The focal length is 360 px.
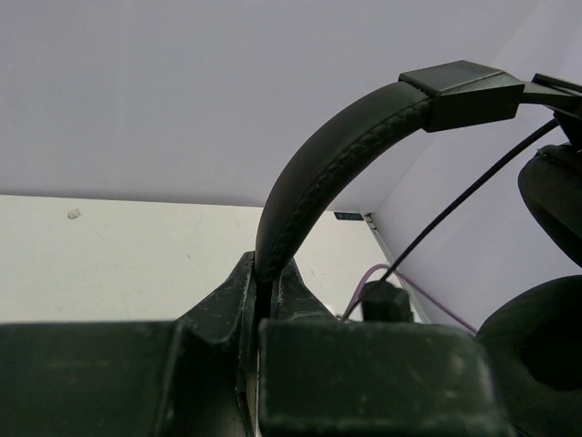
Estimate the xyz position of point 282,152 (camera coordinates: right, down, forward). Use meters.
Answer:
(-0.005, -0.176, 0.908)

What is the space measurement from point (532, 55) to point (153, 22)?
80.1cm

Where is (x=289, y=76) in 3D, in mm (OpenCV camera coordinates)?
(12, -307, 756)

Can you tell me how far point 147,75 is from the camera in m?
0.67

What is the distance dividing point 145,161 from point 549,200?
0.81m

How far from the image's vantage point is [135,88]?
2.236ft

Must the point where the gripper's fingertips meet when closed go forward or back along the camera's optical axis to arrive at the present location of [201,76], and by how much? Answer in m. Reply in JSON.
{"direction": "forward", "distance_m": 0.552}

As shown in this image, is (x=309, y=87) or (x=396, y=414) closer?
(x=396, y=414)

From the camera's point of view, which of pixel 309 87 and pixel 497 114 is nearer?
pixel 497 114

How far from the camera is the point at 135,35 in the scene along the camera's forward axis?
24.12 inches

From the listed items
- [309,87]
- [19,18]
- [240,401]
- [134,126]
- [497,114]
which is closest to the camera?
[240,401]

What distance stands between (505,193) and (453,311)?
335mm

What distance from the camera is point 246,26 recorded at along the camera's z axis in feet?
2.15

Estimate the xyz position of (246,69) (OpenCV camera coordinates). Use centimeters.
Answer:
(-7.5, -30.6, 71.7)

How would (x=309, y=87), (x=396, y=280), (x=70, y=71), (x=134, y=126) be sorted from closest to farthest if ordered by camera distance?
1. (x=70, y=71)
2. (x=134, y=126)
3. (x=309, y=87)
4. (x=396, y=280)

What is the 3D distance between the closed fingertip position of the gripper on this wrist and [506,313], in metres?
0.12

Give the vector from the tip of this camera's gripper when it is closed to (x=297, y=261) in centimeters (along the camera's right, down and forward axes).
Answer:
(4.1, 8.7, 78.8)

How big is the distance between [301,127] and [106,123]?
0.43 m

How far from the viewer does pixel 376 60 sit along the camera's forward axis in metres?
0.79

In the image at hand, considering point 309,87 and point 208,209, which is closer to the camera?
point 309,87

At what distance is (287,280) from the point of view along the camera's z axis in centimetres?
11.0

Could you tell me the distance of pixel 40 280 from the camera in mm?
663

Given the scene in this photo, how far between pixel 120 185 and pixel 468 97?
2.839ft

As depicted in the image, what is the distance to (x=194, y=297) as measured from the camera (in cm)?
75.8

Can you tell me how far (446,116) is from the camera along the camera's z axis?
95 millimetres

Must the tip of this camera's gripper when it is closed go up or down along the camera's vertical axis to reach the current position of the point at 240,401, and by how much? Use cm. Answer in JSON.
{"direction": "down", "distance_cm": 2.2}

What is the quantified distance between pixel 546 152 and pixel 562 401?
0.327ft
